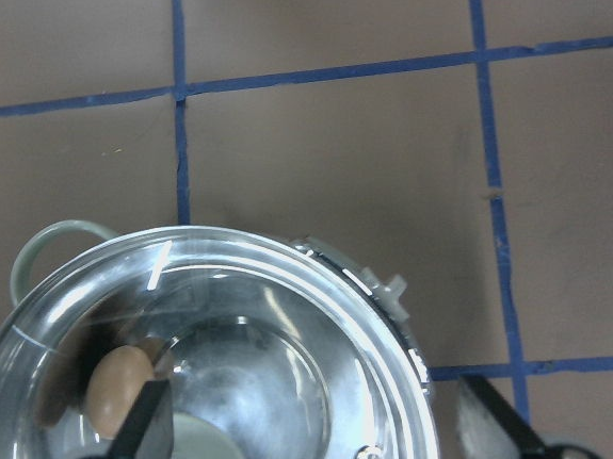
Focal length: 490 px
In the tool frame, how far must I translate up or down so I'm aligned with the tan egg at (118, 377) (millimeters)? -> 61 millimeters down
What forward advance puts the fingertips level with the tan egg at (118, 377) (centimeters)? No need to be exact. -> 15 centimeters
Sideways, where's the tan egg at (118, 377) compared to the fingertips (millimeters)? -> 112 millimeters left
